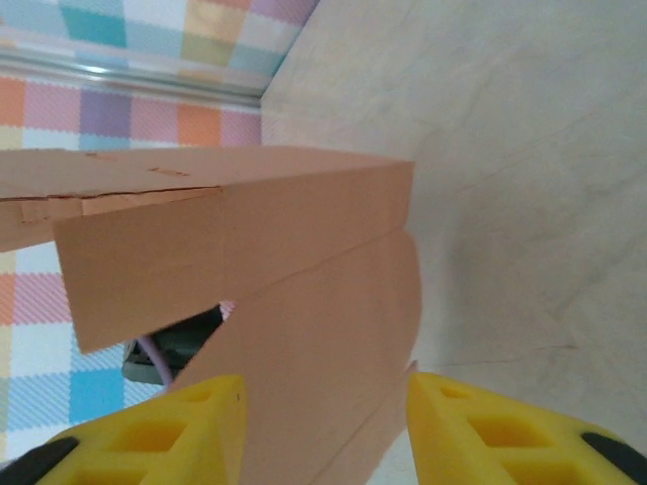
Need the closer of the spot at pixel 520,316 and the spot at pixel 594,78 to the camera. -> Looks like the spot at pixel 594,78.
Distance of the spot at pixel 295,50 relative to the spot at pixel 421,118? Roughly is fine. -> Around 38 cm.
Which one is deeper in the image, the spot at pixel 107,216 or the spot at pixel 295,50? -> The spot at pixel 295,50 lies farther out.
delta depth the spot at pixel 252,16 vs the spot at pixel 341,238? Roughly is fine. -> 43 cm farther.
